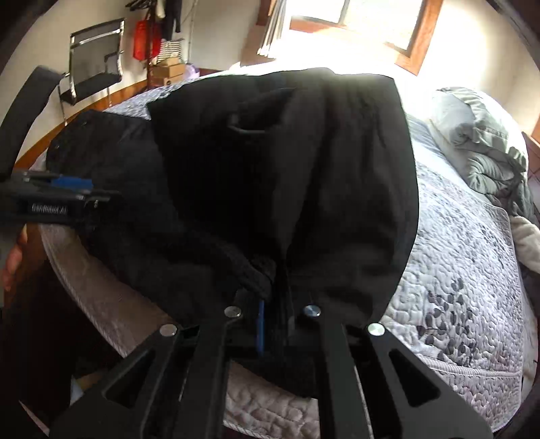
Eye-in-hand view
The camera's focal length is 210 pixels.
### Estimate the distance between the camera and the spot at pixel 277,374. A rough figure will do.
I'd estimate 15 centimeters.

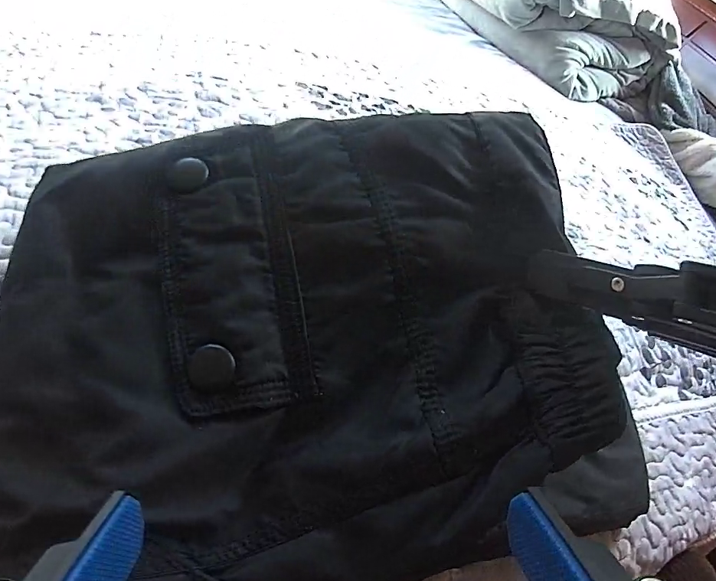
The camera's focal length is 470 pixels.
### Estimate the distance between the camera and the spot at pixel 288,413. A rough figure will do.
I'd estimate 16 centimeters.

